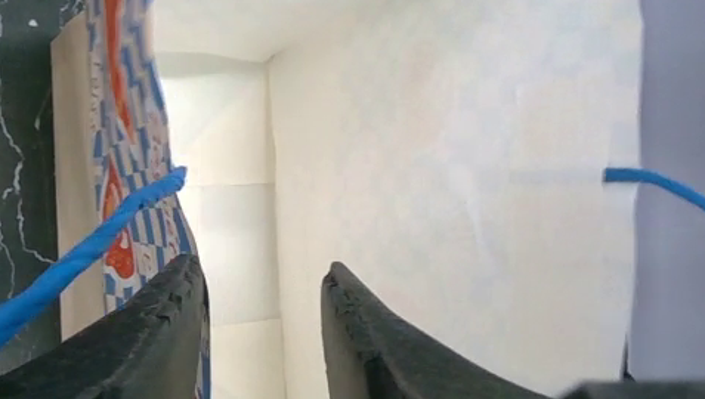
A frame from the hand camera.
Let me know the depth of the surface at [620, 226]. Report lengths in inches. about 9.0 inches
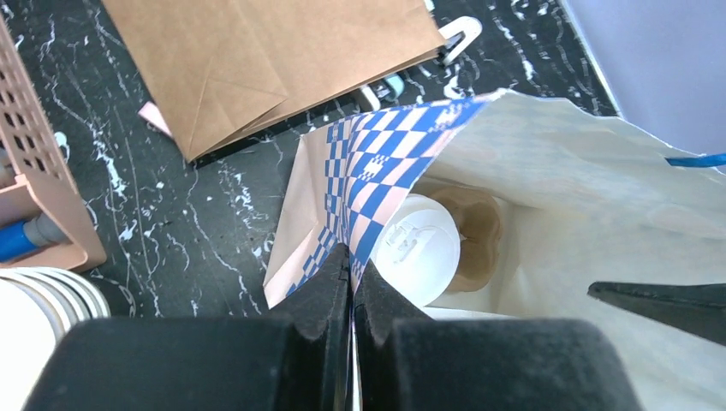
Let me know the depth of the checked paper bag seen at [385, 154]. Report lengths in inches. about 4.9 inches
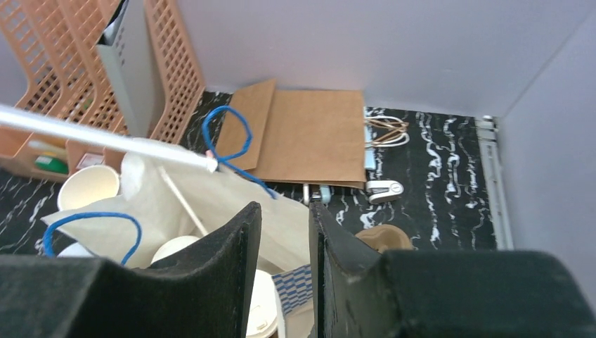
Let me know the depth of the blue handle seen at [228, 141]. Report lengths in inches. about 25.0 inches
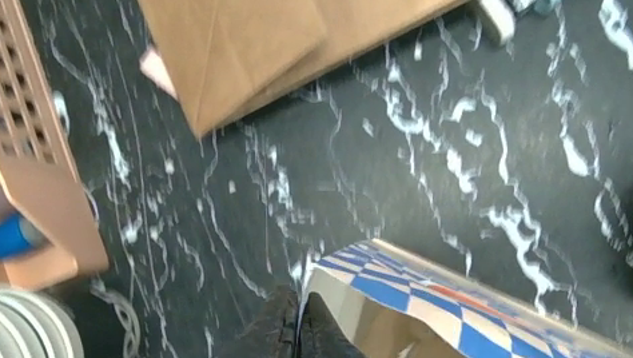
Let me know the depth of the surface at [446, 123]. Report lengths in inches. about 15.2 inches
